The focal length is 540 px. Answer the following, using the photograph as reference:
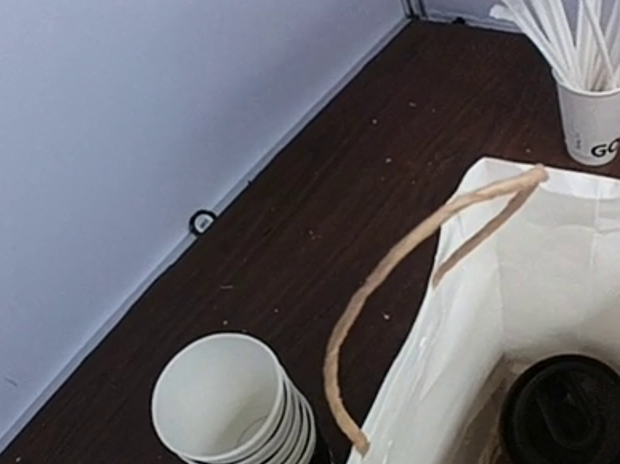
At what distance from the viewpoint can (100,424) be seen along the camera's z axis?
0.539m

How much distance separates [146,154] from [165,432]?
41.1 cm

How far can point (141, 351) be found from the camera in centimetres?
59.1

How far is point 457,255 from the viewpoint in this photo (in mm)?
233

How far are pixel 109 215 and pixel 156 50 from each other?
20.8cm

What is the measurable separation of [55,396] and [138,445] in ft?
0.518

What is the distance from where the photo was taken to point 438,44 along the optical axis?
0.806 meters

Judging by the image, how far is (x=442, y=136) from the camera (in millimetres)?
663

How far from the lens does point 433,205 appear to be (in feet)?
1.947

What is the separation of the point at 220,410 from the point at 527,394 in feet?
0.664

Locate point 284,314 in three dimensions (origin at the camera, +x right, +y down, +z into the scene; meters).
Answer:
(-0.027, 0.087, 0.563)

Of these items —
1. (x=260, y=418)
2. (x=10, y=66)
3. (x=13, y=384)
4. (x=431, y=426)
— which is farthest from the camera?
(x=13, y=384)

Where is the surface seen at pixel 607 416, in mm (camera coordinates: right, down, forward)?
(178, 108, 275)

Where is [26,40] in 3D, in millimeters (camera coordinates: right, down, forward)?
(-293, -201, 484)

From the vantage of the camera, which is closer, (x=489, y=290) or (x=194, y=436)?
(x=489, y=290)

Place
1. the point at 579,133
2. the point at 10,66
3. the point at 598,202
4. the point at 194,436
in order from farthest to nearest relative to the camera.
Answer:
1. the point at 579,133
2. the point at 10,66
3. the point at 194,436
4. the point at 598,202

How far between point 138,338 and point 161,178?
20.2 centimetres

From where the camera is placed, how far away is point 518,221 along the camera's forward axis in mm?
259

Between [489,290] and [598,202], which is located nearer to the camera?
[598,202]

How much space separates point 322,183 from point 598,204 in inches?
18.78

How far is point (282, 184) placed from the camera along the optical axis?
2.307 ft

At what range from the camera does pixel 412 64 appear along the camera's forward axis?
78.8 cm

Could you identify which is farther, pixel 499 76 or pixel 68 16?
pixel 499 76
